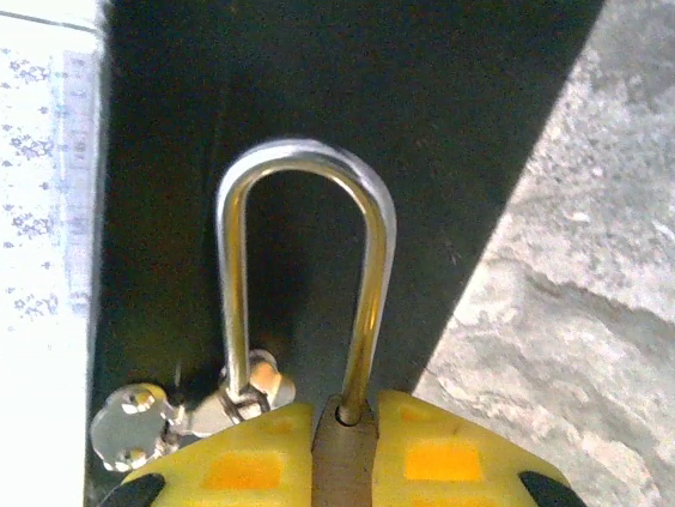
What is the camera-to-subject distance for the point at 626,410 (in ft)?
0.29

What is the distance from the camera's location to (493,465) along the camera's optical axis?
67 mm

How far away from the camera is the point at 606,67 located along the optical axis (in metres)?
0.09

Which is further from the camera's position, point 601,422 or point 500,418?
point 500,418

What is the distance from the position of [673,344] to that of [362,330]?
55 mm

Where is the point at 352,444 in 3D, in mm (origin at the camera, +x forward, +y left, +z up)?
(82, -3, -33)

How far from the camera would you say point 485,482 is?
0.206 feet

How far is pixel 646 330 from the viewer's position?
0.277 feet

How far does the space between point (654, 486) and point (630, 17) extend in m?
0.09

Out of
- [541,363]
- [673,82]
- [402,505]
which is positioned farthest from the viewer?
[541,363]

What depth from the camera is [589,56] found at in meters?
0.09

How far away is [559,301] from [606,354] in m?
0.01

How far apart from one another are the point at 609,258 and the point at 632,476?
0.134ft

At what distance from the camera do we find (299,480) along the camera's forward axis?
0.220ft

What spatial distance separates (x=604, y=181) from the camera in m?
0.09

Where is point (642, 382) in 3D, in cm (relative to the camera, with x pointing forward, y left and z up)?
(8.6, -5.6, -2.4)

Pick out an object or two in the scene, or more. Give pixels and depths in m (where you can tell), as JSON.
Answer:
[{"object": "small silver hasp", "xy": [244, 390]}, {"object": "padlock", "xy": [344, 477], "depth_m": 0.077}, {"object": "shackle", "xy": [304, 148]}]

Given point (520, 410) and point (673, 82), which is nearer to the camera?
point (673, 82)
